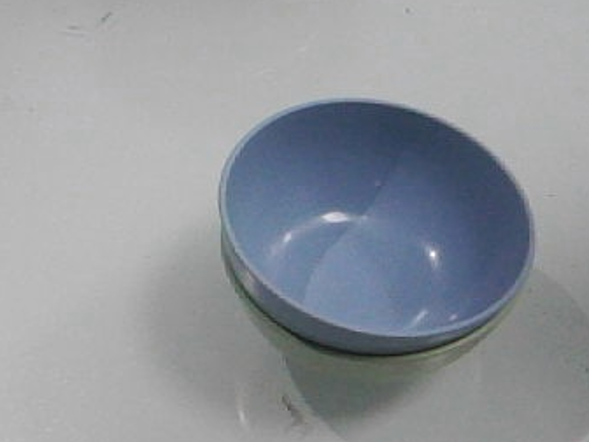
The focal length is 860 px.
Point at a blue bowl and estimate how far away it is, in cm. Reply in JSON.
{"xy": [379, 234], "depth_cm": 41.6}
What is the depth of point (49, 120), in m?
0.512
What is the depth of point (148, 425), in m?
0.395
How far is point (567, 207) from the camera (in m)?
0.445
